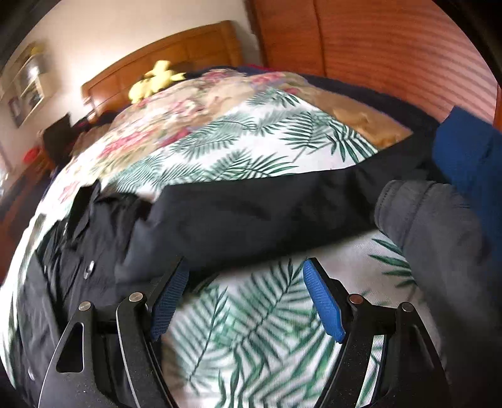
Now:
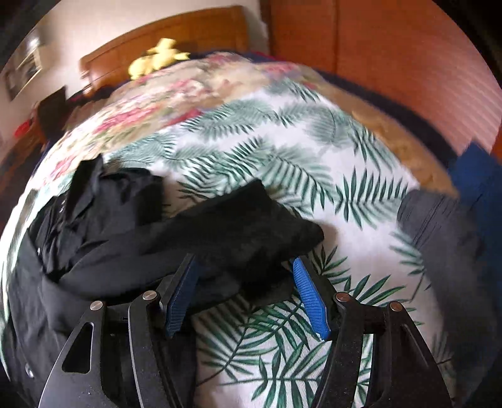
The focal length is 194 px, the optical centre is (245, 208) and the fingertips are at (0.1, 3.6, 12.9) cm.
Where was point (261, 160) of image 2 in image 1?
[236, 174]
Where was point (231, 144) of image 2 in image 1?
[211, 160]
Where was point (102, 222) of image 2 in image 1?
[96, 242]
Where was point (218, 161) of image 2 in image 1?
[198, 178]
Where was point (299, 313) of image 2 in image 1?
[259, 330]
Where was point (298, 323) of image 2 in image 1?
[258, 341]
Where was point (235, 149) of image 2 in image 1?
[213, 166]
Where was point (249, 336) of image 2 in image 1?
[210, 353]
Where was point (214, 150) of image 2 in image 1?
[195, 168]
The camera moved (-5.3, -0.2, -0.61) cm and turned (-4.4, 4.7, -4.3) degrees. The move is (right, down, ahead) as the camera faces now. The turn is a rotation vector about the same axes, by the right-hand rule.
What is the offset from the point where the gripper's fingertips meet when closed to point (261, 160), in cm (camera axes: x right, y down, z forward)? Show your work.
In image 1: (236, 174)
Lens distortion: small
Without the rotation = (236, 174) rotated by (4.4, -4.7, 4.3) degrees = (223, 157)
Shift in x = 223 - 261 = -38 px
Pixels from centre = 223 - 245 = -22 px
Depth = (focal length · move right - pixels from centre · move ahead) / shift = (194 · (-5.3) - (-22) · (-0.61)) / (-38) = (-1028.2 - 13.42) / (-38) = -1041.62 / (-38) = 27.4 cm
Right of the camera = (x - centre x) · depth / focal length = (261 - 245) · 27.4 / 194 = 2.3 cm
Down from the camera = (y - centre y) · depth / focal length = (160 - 208) · 27.4 / 194 = -6.8 cm
Offset = (right, down, depth) - fingertips = (2.3, -6.8, 27.4) - (0.1, 3.6, 12.9) = (2.2, -10.4, 14.5) cm
If I closed now, would that point be between the fingertips? no
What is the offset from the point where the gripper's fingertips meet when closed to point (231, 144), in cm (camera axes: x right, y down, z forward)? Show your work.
In image 1: (211, 160)
Lens distortion: small
Without the rotation = (211, 160) rotated by (4.4, -4.7, 4.3) degrees = (198, 140)
Shift in x = 198 - 231 = -33 px
Pixels from centre = 198 - 245 = -47 px
Depth = (focal length · move right - pixels from centre · move ahead) / shift = (194 · (-5.3) - (-47) · (-0.61)) / (-33) = (-1028.2 - 28.67) / (-33) = -1056.87 / (-33) = 32.0 cm
Right of the camera ≈ -2.5 cm
Down from the camera ≈ -11.1 cm
Offset = (right, down, depth) - fingertips = (-2.5, -11.1, 32.0) - (0.1, 3.6, 12.9) = (-2.6, -14.7, 19.1) cm
If I closed now, would that point be between the fingertips? no
